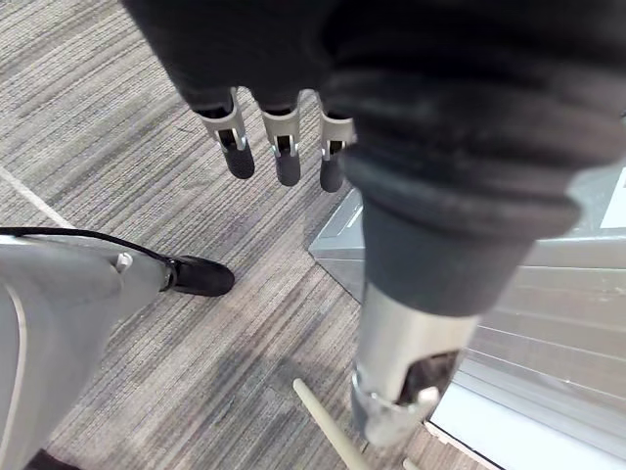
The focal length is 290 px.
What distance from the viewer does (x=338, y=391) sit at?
2.136 ft

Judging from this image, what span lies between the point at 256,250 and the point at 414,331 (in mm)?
555

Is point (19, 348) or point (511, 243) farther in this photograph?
point (19, 348)

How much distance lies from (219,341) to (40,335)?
0.471 m

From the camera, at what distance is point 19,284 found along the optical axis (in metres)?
0.119

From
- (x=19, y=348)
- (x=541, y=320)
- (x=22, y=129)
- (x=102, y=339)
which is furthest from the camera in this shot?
(x=22, y=129)

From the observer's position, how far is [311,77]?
6.3 centimetres

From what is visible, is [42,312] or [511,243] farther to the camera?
[42,312]

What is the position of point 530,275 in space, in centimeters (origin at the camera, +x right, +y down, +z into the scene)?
(17.2, 2.5, 23.8)

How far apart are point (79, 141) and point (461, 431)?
0.963 metres

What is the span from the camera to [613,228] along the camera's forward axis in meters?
0.208

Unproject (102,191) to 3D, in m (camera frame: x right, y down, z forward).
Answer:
(-0.377, -0.093, 0.518)

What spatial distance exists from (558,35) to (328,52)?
0.035m

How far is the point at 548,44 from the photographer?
36 mm

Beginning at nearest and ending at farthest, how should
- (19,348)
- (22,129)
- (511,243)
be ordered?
(511,243) < (19,348) < (22,129)

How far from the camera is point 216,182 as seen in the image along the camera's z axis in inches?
22.67

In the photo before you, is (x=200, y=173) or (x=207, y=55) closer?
(x=207, y=55)

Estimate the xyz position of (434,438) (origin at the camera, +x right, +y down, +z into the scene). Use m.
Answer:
(0.297, 0.491, 0.748)

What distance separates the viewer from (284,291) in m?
0.616

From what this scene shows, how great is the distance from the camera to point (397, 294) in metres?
0.060

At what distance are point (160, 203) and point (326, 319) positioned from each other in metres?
0.403

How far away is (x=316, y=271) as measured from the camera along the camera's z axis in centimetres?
64.6

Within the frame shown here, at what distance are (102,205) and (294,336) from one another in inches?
16.94
